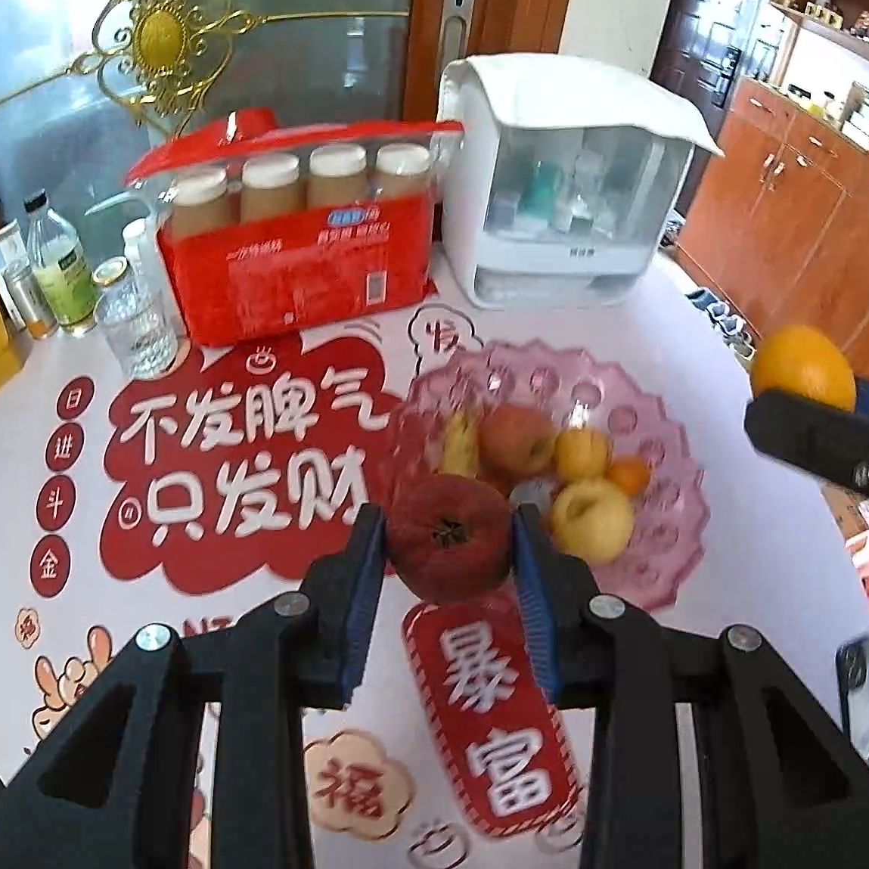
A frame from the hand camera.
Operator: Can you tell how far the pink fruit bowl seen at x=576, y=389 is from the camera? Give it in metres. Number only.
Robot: 0.439
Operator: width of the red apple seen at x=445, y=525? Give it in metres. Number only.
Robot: 0.029
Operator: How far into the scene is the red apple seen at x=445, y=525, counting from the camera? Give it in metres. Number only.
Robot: 0.109
